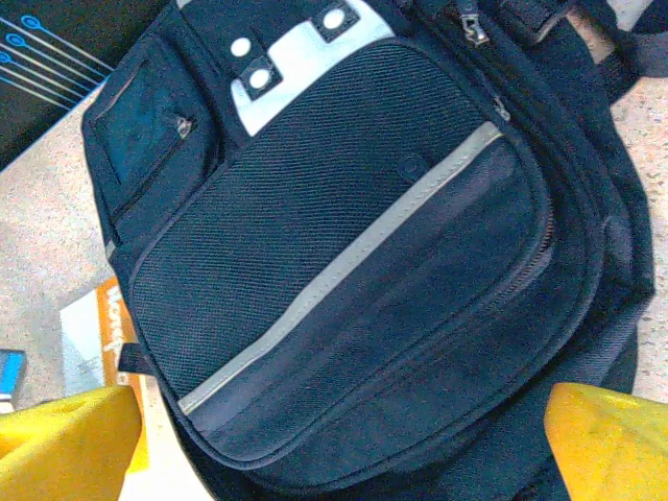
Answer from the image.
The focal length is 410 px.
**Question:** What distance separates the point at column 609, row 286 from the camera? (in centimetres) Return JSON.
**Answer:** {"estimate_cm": 16.9}

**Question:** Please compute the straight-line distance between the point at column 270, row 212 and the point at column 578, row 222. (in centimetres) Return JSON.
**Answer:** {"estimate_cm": 15.2}

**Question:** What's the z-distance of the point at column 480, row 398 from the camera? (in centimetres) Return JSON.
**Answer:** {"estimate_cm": 17.0}

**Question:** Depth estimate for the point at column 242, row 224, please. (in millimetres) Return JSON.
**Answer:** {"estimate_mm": 240}

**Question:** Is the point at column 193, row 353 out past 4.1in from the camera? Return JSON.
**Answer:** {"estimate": true}

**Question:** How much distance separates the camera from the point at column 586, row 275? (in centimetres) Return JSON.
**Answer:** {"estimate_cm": 16.2}

